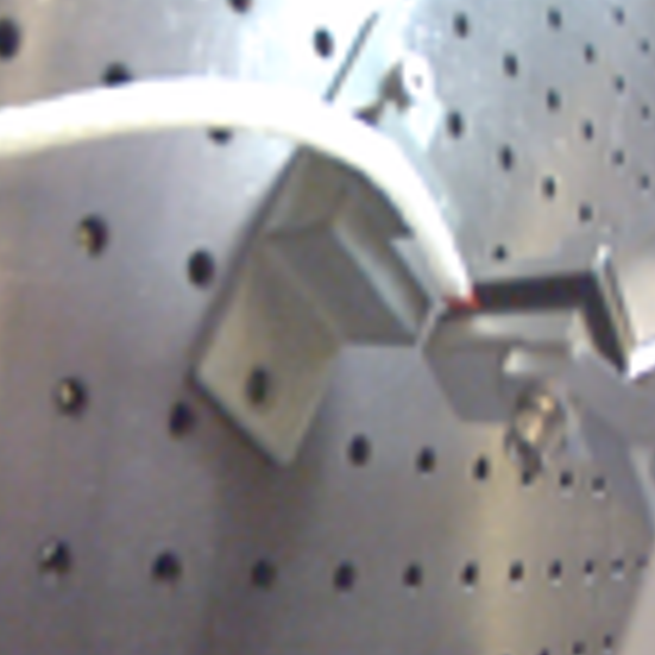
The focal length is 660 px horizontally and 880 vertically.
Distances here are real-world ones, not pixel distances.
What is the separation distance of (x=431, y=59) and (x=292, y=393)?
0.281 feet

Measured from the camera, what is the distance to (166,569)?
0.470 ft

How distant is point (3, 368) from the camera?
0.115 metres

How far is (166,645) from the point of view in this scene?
135 millimetres

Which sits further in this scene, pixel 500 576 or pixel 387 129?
pixel 500 576

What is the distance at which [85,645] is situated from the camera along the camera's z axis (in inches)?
4.89

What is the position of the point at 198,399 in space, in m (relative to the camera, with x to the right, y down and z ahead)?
(-0.028, 0.012, 0.141)

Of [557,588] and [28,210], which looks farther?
[557,588]

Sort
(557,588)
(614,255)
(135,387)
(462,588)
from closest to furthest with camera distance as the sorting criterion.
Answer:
(614,255) < (135,387) < (462,588) < (557,588)

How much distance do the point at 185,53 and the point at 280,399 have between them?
62 millimetres

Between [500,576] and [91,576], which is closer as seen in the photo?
[91,576]

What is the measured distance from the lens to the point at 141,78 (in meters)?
0.132

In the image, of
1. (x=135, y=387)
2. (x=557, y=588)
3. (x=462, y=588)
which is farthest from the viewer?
(x=557, y=588)

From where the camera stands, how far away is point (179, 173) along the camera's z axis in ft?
0.451

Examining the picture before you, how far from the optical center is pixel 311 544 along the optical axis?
159mm

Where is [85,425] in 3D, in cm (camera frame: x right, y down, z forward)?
(-4.8, 1.5, 12.5)

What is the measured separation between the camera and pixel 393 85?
6.66 inches

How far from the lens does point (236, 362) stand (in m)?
0.142

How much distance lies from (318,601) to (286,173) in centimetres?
7.9

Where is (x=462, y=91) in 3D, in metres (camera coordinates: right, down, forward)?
(0.041, -0.053, 0.192)

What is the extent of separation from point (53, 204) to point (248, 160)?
0.150 feet
